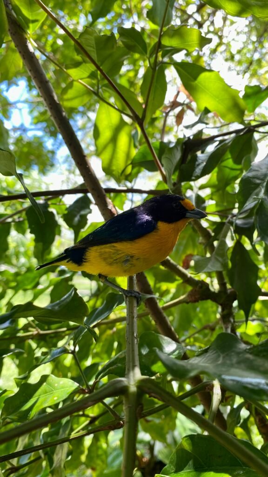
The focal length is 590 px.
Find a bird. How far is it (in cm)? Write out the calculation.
Pixel: (130, 241)
Endpoints: (37, 269), (198, 209)
Apparent span = √((198 − 37)² + (269 − 209)²) = 172 px
Real span ≈ 11.8 cm
Depth = focal length × real span / apparent span = 590 × 11.8 / 172 = 40.5 cm
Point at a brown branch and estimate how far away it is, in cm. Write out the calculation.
Pixel: (57, 114)
Endpoints: (4, 0), (109, 217)
Apparent span = √((109 − 4)² + (217 − 0)²) = 241 px
Real span ≈ 16.3 cm
Depth = focal length × real span / apparent span = 590 × 16.3 / 241 = 39.9 cm
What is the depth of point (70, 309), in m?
0.302
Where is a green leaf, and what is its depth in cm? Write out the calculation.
Pixel: (113, 141)
Endpoints: (106, 104), (120, 180)
Apparent span = √((120 − 106)² + (180 − 104)²) = 77 px
Real span ≈ 5.6 cm
Depth = focal length × real span / apparent span = 590 × 5.6 / 77 = 42.9 cm
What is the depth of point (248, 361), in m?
0.240
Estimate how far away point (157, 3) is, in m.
0.371
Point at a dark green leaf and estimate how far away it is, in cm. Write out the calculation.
Pixel: (244, 277)
Endpoints: (237, 241), (247, 317)
Apparent span = √((247 − 237)² + (317 − 241)²) = 77 px
Real span ≈ 4.7 cm
Depth = focal length × real span / apparent span = 590 × 4.7 / 77 = 36.0 cm
